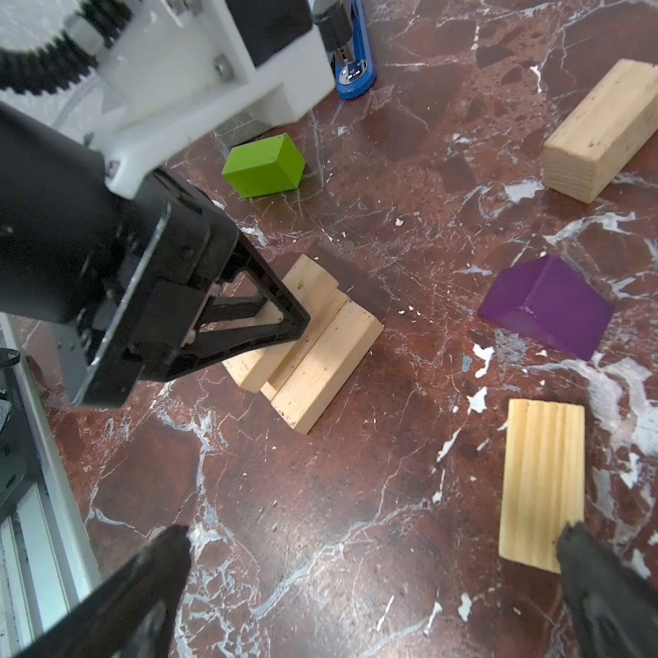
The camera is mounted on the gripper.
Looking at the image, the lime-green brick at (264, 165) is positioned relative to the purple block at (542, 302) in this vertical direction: up.
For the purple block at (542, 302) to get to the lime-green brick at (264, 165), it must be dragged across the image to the left.
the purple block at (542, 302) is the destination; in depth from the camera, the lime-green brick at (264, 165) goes closer
